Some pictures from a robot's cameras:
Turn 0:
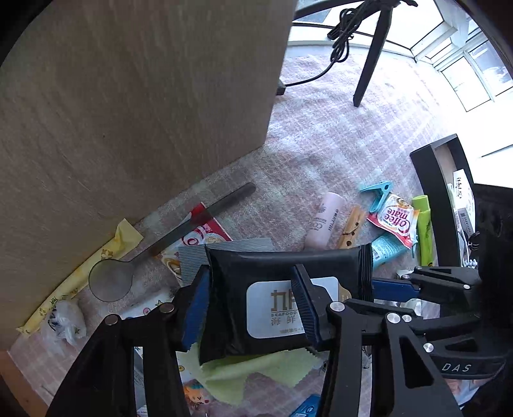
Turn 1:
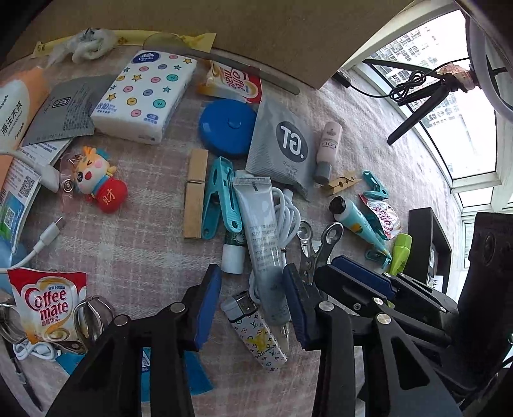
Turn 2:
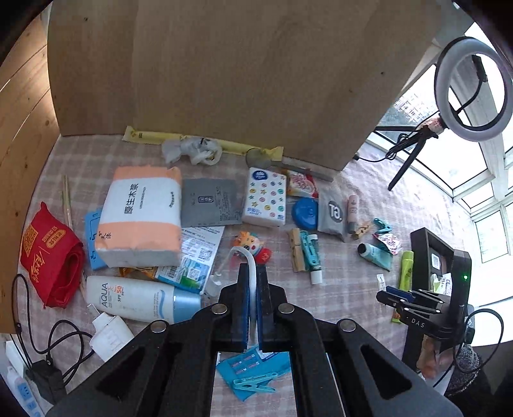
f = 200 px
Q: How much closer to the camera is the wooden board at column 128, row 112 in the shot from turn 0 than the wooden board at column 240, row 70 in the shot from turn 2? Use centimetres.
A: 12.4 cm
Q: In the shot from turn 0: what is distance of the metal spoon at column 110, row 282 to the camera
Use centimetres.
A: 12.0 cm
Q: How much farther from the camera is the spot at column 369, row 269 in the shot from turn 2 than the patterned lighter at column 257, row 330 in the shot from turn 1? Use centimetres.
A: 16.7 cm
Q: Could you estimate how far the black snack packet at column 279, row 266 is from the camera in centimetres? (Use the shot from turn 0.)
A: 12.8 cm
